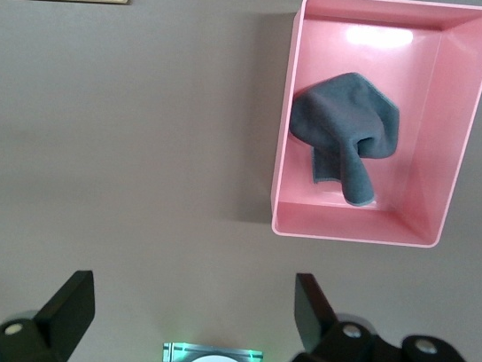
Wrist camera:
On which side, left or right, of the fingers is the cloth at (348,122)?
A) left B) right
B) right
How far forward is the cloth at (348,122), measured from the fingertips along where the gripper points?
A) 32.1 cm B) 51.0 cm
A) 32.1 cm
